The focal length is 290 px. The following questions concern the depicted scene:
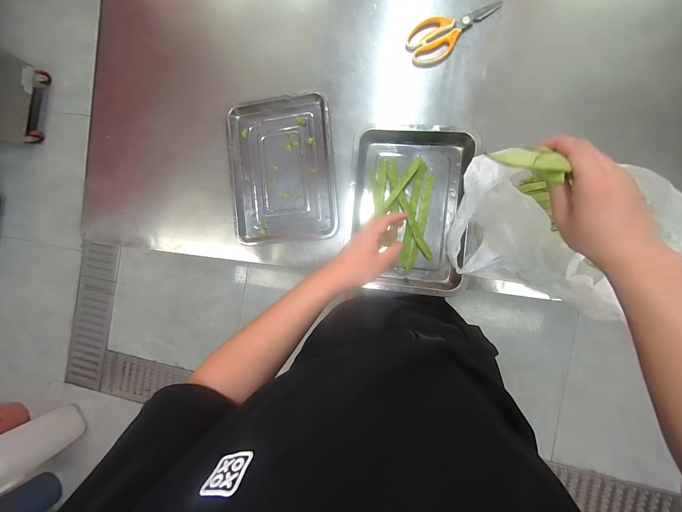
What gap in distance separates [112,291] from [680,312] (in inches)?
89.18

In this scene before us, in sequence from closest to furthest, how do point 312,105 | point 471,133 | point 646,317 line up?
point 646,317 < point 471,133 < point 312,105

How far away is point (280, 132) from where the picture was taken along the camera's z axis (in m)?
0.710

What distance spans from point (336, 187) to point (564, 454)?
162.9 centimetres

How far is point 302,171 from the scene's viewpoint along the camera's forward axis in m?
0.706

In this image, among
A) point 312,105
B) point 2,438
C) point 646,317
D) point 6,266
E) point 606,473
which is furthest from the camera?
point 6,266

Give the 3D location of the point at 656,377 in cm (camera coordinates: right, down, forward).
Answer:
(31.4, 12.1, 29.1)

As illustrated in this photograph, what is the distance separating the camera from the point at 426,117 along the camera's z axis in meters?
0.635

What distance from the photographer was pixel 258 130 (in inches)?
28.27

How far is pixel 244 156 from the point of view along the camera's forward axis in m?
0.725

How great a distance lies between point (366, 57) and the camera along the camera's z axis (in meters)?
0.673

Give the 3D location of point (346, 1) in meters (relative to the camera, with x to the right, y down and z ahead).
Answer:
(0.012, -0.595, 0.684)

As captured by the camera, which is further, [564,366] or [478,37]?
[564,366]

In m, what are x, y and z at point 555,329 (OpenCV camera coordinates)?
(0.983, 0.338, 1.341)

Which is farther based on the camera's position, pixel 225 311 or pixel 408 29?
pixel 225 311

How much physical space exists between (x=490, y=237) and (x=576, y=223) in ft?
0.881

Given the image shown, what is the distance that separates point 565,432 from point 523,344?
1.411 feet

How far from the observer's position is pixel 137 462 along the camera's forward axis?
267 mm

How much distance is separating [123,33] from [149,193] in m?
0.412

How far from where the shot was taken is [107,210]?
2.614 feet

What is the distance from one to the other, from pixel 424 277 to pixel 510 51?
526mm

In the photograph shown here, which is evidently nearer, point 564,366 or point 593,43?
point 593,43

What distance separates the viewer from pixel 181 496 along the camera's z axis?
0.202 meters
